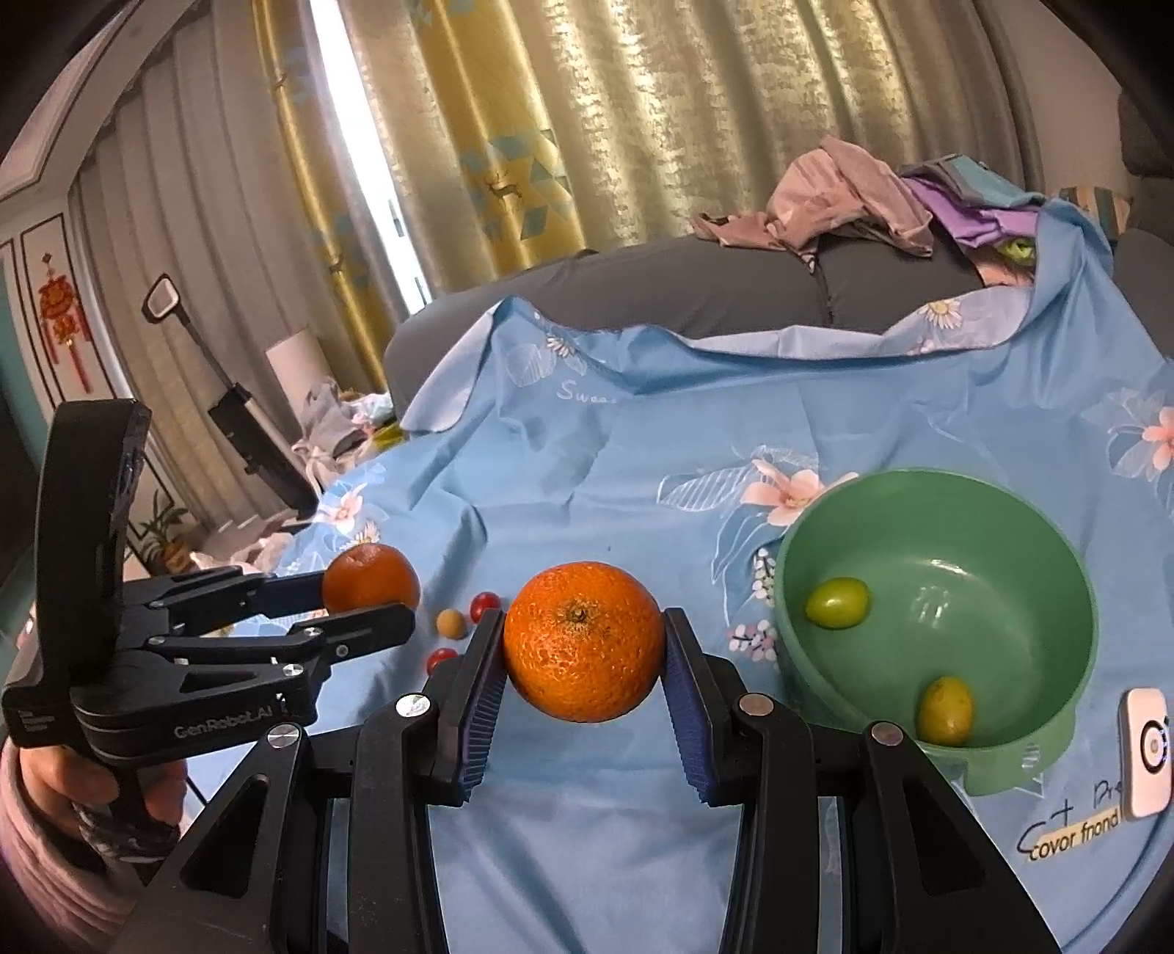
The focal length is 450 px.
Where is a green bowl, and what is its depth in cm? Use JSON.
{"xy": [939, 584], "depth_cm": 24.2}
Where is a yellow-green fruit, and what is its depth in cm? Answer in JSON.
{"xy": [837, 604], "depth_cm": 24.9}
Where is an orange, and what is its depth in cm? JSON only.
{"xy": [585, 630], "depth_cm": 9.9}
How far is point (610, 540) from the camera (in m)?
0.404
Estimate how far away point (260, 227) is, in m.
0.939
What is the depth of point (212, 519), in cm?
178.1
